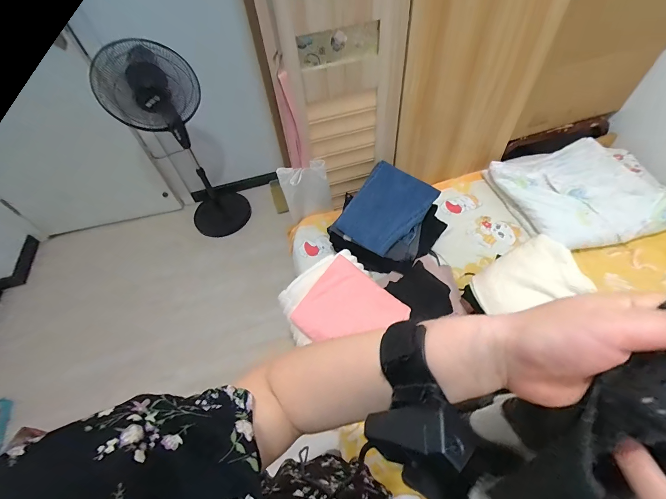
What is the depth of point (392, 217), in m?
1.01
